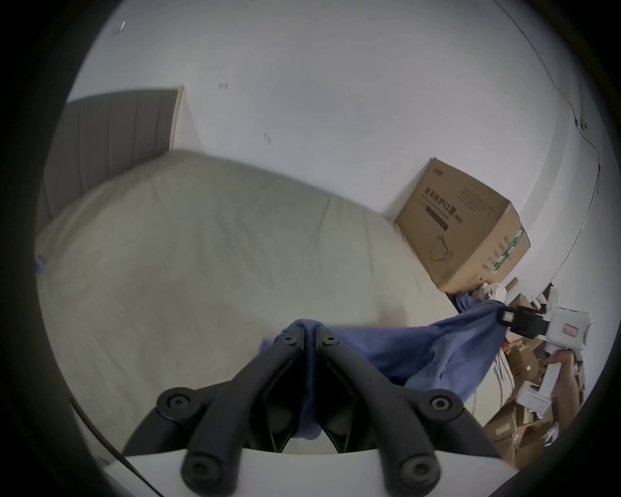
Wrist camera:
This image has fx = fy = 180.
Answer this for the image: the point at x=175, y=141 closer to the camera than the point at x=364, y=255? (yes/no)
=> No
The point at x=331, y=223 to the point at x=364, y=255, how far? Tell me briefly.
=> Roughly 7.1 in.
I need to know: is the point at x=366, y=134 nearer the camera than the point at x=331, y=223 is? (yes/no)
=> No
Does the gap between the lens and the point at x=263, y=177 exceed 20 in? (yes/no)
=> Yes
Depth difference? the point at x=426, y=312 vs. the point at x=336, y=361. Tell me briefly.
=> The point at x=426, y=312 is farther by 17.4 in.
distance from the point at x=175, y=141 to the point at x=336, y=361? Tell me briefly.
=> Straight line: 50.9 in.
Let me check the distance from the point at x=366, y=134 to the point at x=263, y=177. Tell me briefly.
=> 23.3 in or so.
